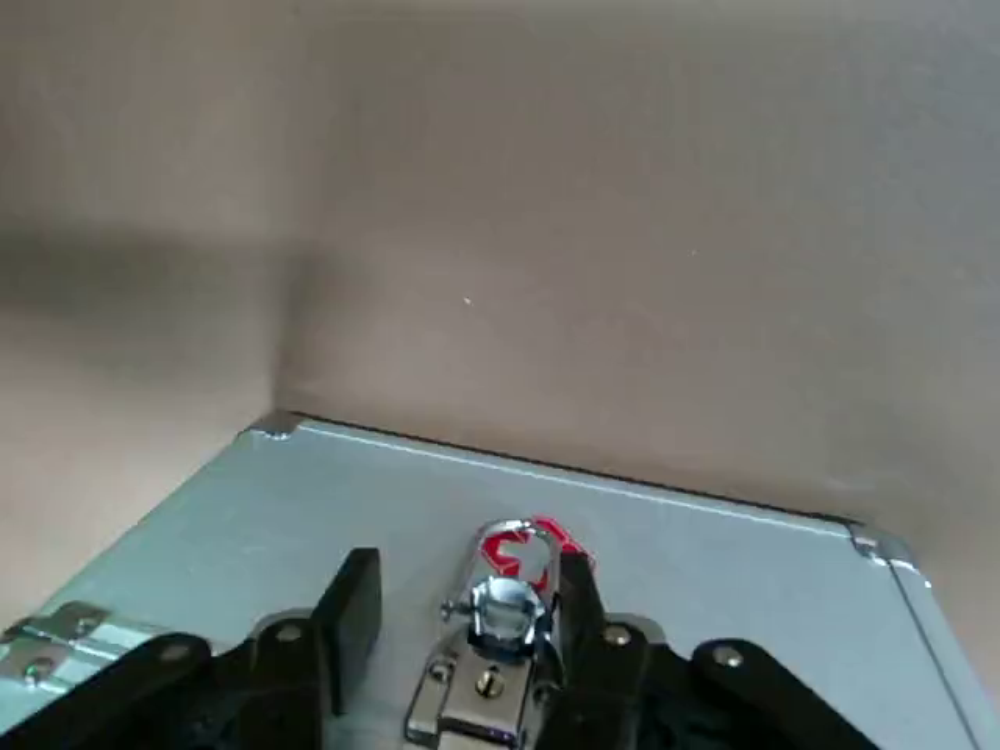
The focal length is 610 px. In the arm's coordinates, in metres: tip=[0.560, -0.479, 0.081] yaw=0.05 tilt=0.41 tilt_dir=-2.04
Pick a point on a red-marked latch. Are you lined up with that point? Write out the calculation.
Red-marked latch: at (503, 600)
Spot straight below the gripper: (470, 580)
Offset right in the picture ≈ 0.010 m
Offset up in the picture ≈ -0.003 m
Picture right, in the arm's axes = (cos(yaw), sin(yaw)) = (cos(0.05), sin(0.05)) = (0.999, 0.050)
Picture up, in the arm's axes = (-sin(yaw), cos(yaw)) = (-0.050, 0.999)
Move = offset right · picture right + offset up · picture up = 0.010 · (0.999, 0.050) + (-0.003) · (-0.050, 0.999) = (0.010, -0.002) m
Goal = tip + move = (0.560, -0.479) + (0.010, -0.002) = (0.570, -0.481) m
Distance to move = √(0.010² + (-0.002)²) = 0.010 m
Lined up (within 0.02 m)? 0.010 < 0.02, so yes
